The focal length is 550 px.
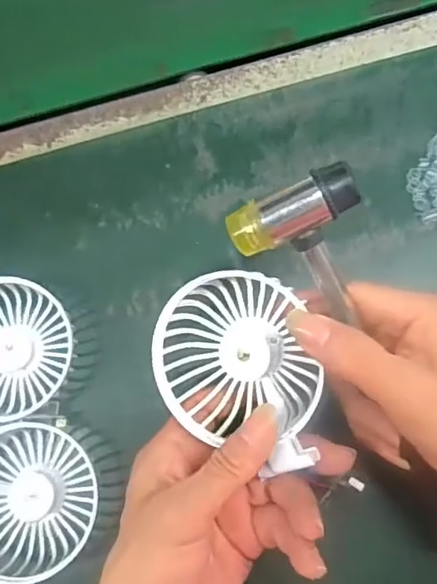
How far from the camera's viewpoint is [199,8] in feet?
1.440

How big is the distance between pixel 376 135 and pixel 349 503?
0.260 meters

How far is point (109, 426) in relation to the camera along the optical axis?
0.380m

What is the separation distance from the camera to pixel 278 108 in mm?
408

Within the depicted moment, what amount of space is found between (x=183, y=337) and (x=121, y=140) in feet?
0.607

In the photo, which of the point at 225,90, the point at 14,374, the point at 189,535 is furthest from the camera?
the point at 225,90

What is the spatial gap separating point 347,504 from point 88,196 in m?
0.277

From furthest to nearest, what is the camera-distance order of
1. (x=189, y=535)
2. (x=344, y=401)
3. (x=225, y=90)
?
(x=225, y=90)
(x=344, y=401)
(x=189, y=535)

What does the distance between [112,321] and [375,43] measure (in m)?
0.289

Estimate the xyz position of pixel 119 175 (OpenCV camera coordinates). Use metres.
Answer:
(-0.072, -0.085, 0.403)

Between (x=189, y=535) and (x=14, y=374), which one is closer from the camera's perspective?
(x=189, y=535)

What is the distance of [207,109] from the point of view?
412mm

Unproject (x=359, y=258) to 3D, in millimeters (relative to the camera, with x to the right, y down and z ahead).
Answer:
(100, -24, 390)

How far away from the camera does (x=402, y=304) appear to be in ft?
0.847

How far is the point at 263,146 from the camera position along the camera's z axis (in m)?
0.405

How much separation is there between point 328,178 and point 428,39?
25.3 centimetres

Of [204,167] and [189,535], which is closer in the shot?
[189,535]

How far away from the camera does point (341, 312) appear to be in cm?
26.8

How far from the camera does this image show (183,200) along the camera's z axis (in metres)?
0.400

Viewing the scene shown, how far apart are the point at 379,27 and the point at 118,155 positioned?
0.227 m

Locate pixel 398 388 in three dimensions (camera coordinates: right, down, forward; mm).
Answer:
(77, 41, 236)

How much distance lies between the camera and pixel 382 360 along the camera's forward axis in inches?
9.44
